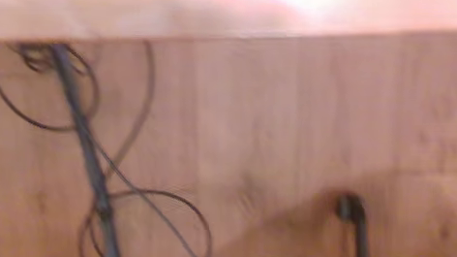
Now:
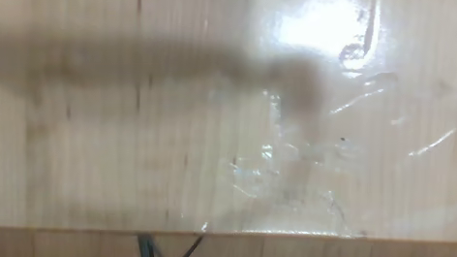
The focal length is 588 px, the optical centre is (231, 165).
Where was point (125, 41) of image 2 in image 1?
out of view
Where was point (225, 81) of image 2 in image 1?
out of view
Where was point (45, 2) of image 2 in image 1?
out of view
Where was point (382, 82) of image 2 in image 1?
out of view
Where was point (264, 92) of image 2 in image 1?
out of view
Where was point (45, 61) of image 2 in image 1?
out of view
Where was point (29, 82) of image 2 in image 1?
out of view
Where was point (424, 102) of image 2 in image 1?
out of view
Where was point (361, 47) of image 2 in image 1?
out of view
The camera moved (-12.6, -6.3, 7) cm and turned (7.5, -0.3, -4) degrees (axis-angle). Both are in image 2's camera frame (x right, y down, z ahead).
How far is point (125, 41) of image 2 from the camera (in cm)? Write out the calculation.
Same point in image 1: out of view, so can't triangulate
Depth ≈ 23.3 cm
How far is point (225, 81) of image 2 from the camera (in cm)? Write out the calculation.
Same point in image 1: out of view, so can't triangulate
Depth ≈ 23.9 cm
